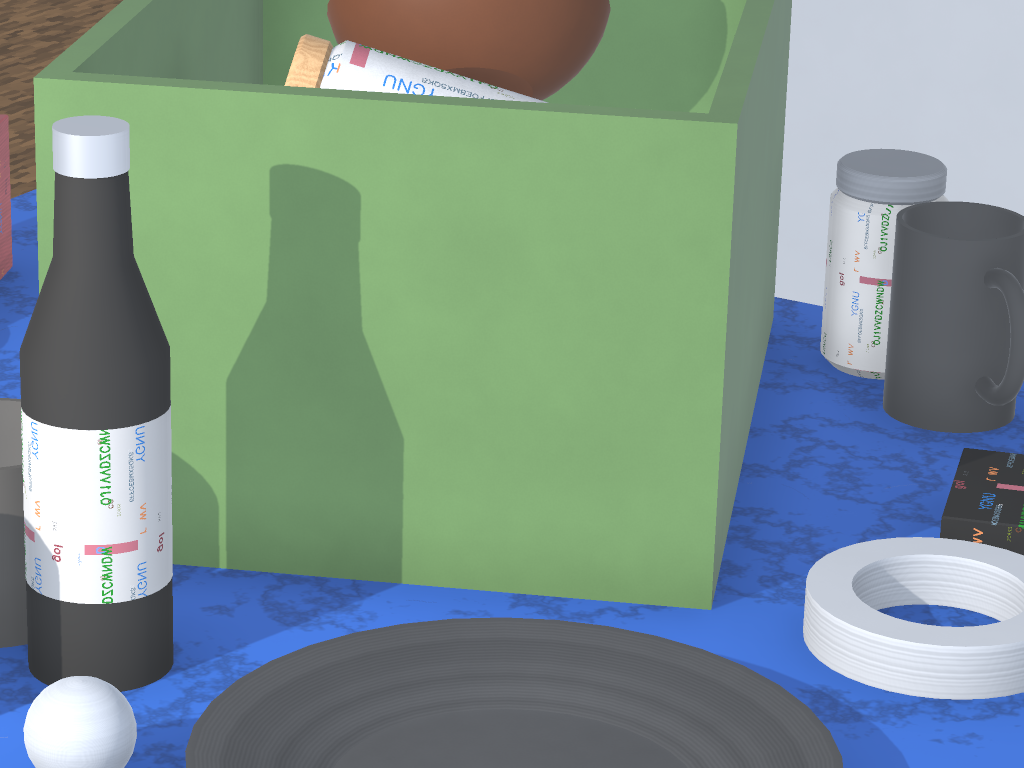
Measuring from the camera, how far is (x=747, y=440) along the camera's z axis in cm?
156.9

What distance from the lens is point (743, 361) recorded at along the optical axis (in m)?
1.480

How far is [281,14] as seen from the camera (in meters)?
1.715

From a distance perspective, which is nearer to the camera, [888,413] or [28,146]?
[888,413]

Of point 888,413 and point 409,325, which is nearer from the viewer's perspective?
point 409,325

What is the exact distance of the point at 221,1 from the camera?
1.616 metres

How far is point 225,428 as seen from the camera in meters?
1.379

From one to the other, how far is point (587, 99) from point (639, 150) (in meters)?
0.401

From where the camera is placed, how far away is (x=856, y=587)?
1361 millimetres

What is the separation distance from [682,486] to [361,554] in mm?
147

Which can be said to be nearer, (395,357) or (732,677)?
(732,677)

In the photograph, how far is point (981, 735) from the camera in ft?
4.156

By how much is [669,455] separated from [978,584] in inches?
5.89

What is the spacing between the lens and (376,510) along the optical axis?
1382 millimetres

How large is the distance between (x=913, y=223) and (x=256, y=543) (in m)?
0.411

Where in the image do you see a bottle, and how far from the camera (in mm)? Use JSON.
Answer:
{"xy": [96, 433], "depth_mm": 1241}

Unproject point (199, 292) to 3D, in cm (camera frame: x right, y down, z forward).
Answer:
(-13.5, -4.0, 135.9)

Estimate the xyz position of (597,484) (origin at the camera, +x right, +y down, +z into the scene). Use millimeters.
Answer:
(37, 44, 1362)
